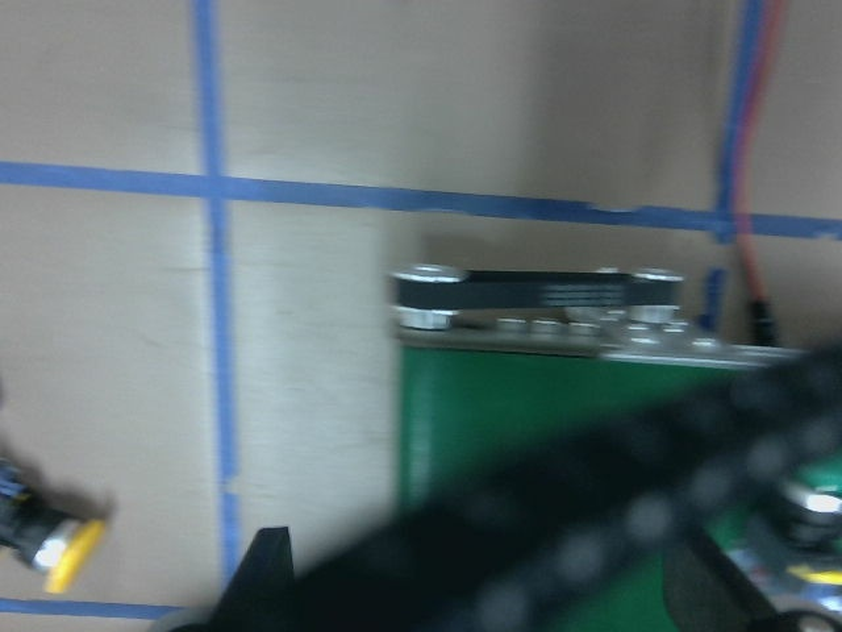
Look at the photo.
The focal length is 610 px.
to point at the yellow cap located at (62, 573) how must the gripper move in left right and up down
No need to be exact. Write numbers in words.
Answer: left by eight inches, then down by four inches
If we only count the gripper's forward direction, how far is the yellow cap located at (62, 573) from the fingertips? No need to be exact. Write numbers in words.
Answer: five inches
